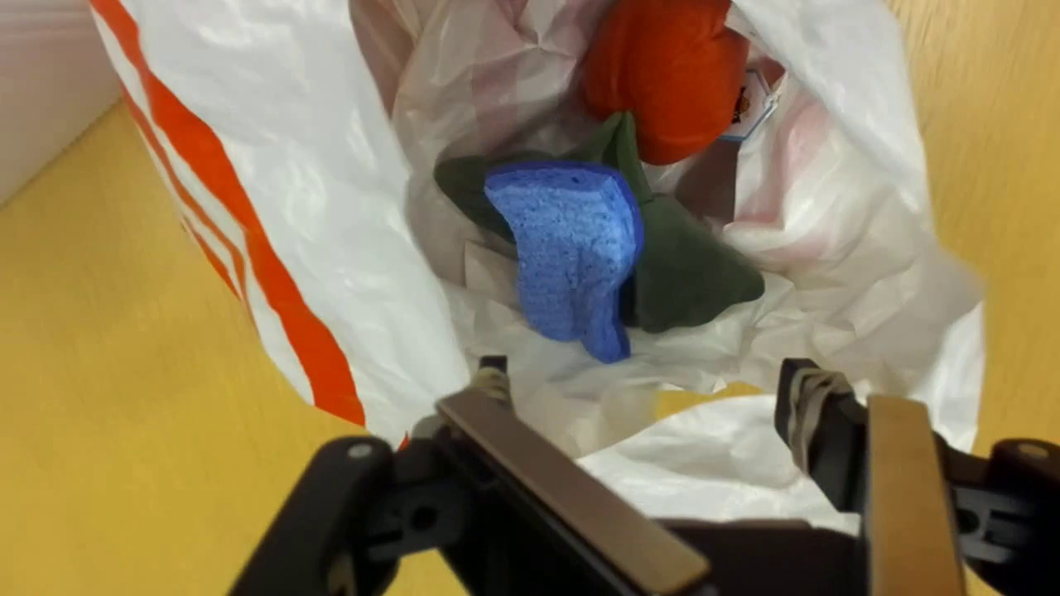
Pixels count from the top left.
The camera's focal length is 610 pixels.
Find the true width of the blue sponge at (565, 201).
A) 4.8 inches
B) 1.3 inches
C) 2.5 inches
C) 2.5 inches
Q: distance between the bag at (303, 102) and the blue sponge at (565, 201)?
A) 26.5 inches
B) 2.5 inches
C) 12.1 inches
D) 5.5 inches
D) 5.5 inches
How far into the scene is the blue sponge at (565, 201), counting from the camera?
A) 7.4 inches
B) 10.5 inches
B) 10.5 inches
